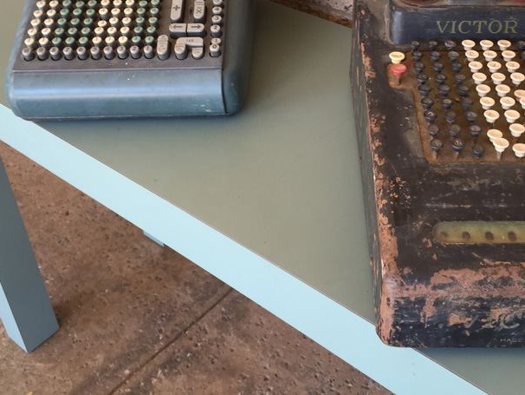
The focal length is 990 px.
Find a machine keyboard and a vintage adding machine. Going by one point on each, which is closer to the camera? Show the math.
Machine keyboard: pixel (126, 13), depth ≈ 118.4 cm
Vintage adding machine: pixel (497, 157), depth ≈ 96.5 cm
Depths: 96.5 < 118.4
Closer to the camera: vintage adding machine
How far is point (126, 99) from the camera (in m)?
1.142
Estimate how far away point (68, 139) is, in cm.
117.1
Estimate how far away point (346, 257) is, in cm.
100.6
